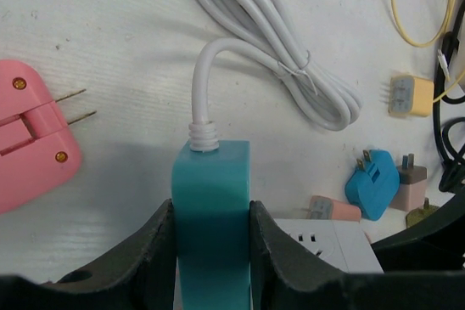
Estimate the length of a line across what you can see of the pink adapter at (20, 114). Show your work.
Real size ~ 6.8 cm
Edges: (20, 62), (20, 205)
Size in pixels = 205 - 62 = 143 px
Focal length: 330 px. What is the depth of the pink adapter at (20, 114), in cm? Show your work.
Distance = focal length * real size / size in pixels = 330 * 6.8 / 143 = 15.7 cm
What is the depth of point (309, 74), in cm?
24.7
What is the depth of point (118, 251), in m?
0.091
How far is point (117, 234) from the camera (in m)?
0.203
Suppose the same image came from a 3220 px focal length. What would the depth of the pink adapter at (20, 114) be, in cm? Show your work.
Distance = focal length * real size / size in pixels = 3220 * 6.8 / 143 = 153.1 cm
